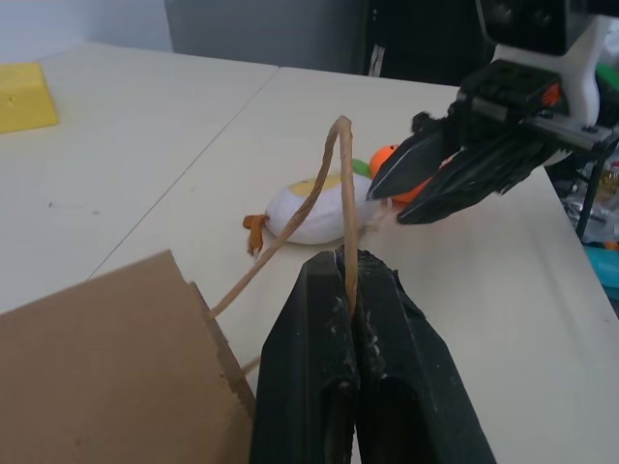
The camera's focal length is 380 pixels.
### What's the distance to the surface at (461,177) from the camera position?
6.8 inches

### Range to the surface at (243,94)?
21.9 inches

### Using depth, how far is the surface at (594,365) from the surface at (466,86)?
8.0 inches

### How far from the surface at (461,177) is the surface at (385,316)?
5.1 inches

